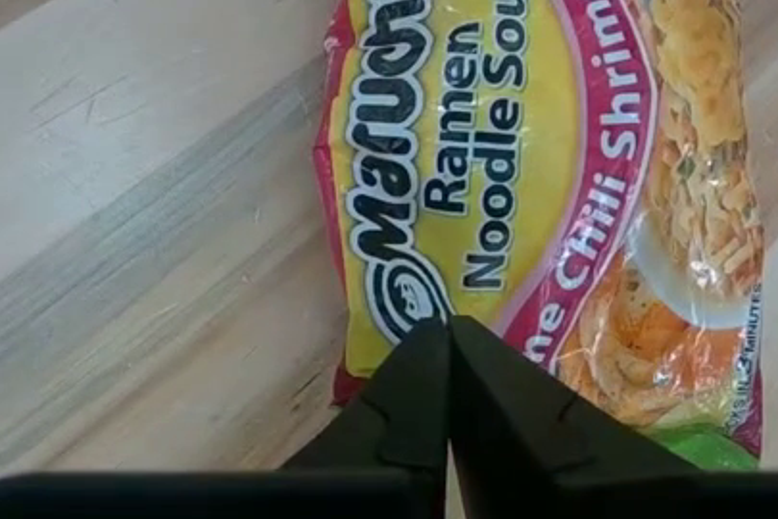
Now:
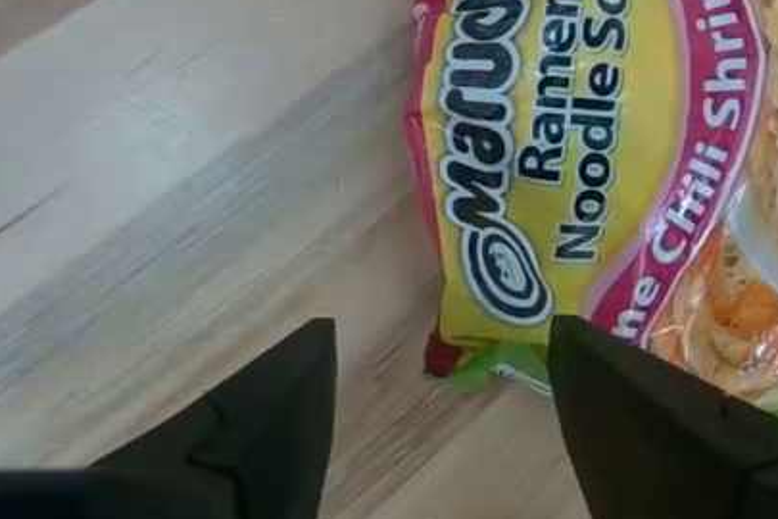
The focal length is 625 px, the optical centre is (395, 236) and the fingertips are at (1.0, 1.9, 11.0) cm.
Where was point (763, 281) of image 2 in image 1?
[663, 304]
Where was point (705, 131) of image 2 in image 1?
[603, 163]
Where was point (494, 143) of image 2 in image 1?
[400, 176]
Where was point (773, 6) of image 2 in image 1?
[664, 43]
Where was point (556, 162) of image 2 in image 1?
[460, 194]
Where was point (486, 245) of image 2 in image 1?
[392, 276]
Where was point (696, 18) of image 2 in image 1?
[591, 54]
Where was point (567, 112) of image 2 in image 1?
[470, 146]
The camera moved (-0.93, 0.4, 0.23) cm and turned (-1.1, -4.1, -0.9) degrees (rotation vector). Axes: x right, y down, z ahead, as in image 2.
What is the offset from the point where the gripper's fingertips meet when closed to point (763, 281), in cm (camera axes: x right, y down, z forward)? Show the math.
Same point in image 1: (663, 304)
Lens distortion: small
Corrected for the turn = (663, 304) rotated by (1.1, 4.1, 0.9) degrees = (716, 299)
Disparity in x = 716 - 763 = -47 px
Pixels from centre = 716 - 395 = 321 px
Depth = (focal length · move right - pixels from centre · move ahead) / disparity = (625 · (-0.93) - 321 · 0.23) / (-47) = (-581.25 - 73.83) / (-47) = -655.08 / (-47) = 13.9 cm
Right of the camera = (x - centre x) · depth / focal length = (763 - 395) · 13.9 / 625 = 8.2 cm
Down from the camera = (y - centre y) · depth / focal length = (281 - 236) · 13.9 / 625 = 1.0 cm
From the fingertips = (right, down, depth) - fingertips = (8.2, 1.0, 13.9) - (1.0, 1.9, 11.0) = (7.2, -0.9, 2.9) cm
Is that point where the fingertips would close? no
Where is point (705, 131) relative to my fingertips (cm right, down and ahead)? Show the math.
Same point in image 1: (603, 163)
Lens distortion: small
Corrected for the turn = (603, 163) rotated by (1.1, 4.1, 0.9) degrees = (656, 152)
Disparity in x = 656 - 705 = -49 px
Pixels from centre = 656 - 395 = 261 px
Depth = (focal length · move right - pixels from centre · move ahead) / disparity = (625 · (-0.93) - 261 · 0.23) / (-49) = (-581.25 - 60.03) / (-49) = -641.28 / (-49) = 13.1 cm
Right of the camera = (x - centre x) · depth / focal length = (705 - 395) · 13.1 / 625 = 6.5 cm
Down from the camera = (y - centre y) · depth / focal length = (131 - 236) · 13.1 / 625 = -2.2 cm
From the fingertips = (right, down, depth) - fingertips = (6.5, -2.2, 13.1) - (1.0, 1.9, 11.0) = (5.5, -4.1, 2.1) cm
Is that point where the fingertips would close? no
